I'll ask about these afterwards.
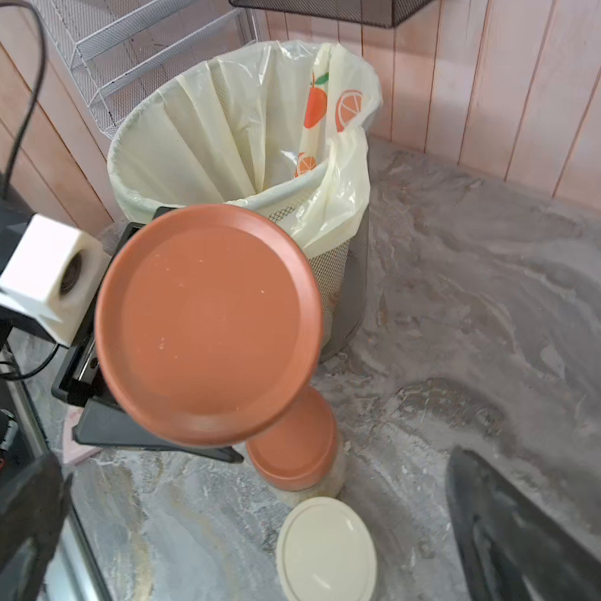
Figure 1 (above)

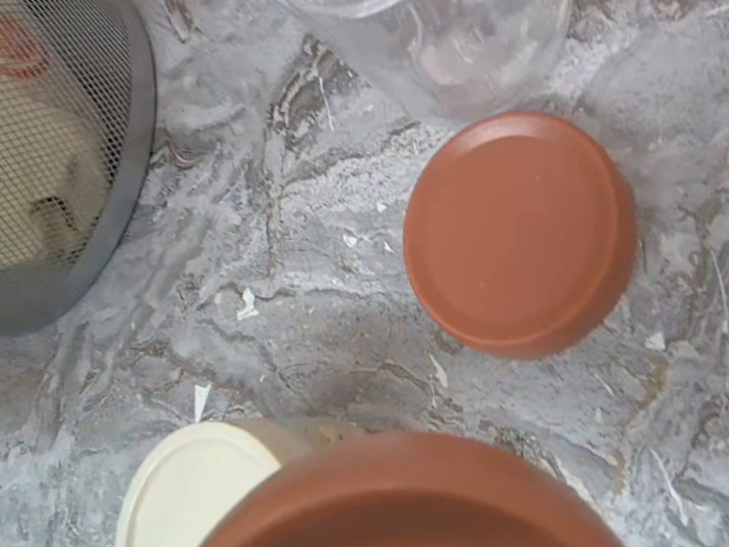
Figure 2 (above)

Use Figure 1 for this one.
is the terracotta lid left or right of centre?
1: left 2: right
1
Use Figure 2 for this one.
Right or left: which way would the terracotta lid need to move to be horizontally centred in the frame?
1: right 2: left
2
